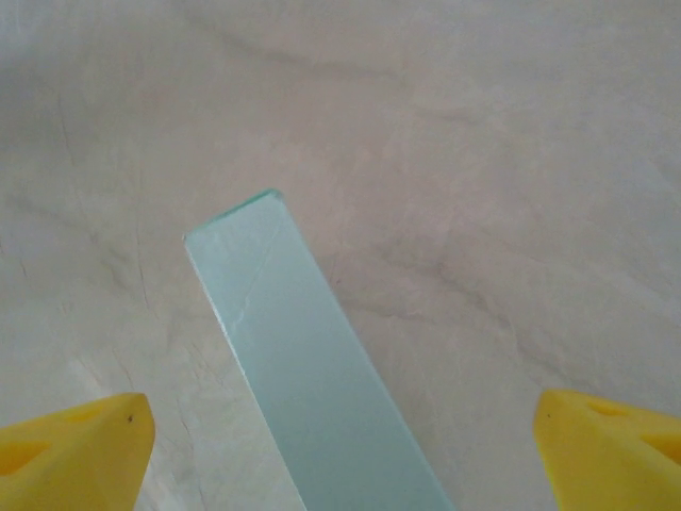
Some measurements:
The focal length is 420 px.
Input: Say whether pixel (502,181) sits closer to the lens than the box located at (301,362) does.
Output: no
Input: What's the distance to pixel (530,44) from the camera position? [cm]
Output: Roughly 30.2cm from the viewpoint.
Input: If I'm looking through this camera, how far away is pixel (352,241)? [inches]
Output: About 10.4in from the camera.
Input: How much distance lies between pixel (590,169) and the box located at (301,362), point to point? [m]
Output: I get 0.236m.
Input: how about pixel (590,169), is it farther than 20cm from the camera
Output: yes
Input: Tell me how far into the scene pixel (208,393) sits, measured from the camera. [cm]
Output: 24.1cm from the camera.
